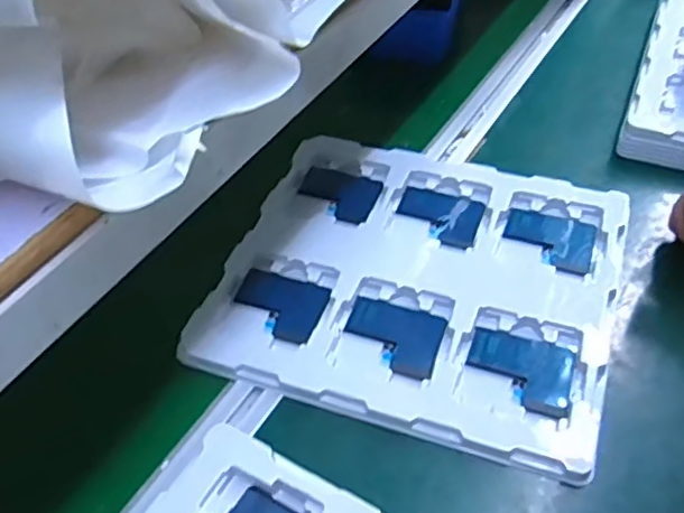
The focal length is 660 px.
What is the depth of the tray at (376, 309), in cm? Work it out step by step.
Edge pixels: (182, 331), (602, 414)
Actual size ≈ 36.8 cm
Size in the image = sqrt((602 - 182)^2 + (414 - 331)^2) = 428 px
Distance = focal length * actual size / size in the image = 660 * 36.8 / 428 = 56.7 cm
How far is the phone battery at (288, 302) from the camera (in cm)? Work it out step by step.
Edge pixels: (237, 291), (319, 319)
Actual size ≈ 7.4 cm
Size in the image = sqrt((319 - 237)^2 + (319 - 291)^2) = 87 px
Distance = focal length * actual size / size in the image = 660 * 7.4 / 87 = 56.1 cm
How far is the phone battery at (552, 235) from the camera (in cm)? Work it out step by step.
Edge pixels: (503, 230), (592, 250)
Actual size ≈ 8.1 cm
Size in the image = sqrt((592 - 503)^2 + (250 - 230)^2) = 91 px
Distance = focal length * actual size / size in the image = 660 * 8.1 / 91 = 58.7 cm
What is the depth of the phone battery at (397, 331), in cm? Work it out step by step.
Edge pixels: (346, 322), (438, 351)
Actual size ≈ 7.8 cm
Size in the image = sqrt((438 - 346)^2 + (351 - 322)^2) = 96 px
Distance = focal length * actual size / size in the image = 660 * 7.8 / 96 = 53.6 cm
